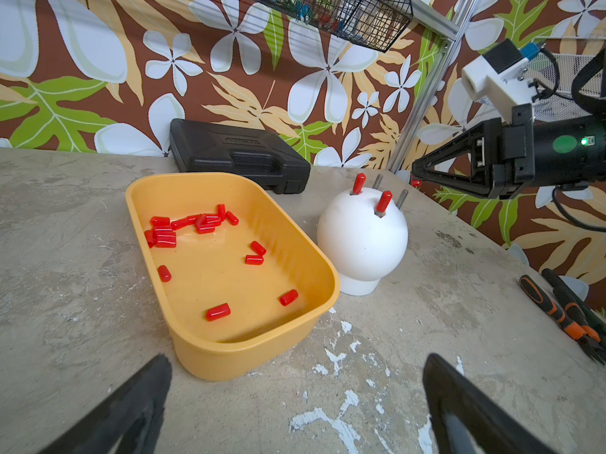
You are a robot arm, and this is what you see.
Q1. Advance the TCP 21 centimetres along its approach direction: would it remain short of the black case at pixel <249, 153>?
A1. Yes

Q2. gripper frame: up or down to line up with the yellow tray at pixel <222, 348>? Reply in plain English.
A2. Move the gripper down.

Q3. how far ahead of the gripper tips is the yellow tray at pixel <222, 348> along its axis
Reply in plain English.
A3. Roughly 5.5 centimetres ahead of the tips.

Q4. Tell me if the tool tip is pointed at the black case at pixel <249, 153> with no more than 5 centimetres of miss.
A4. No

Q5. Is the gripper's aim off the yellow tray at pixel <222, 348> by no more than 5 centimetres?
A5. No

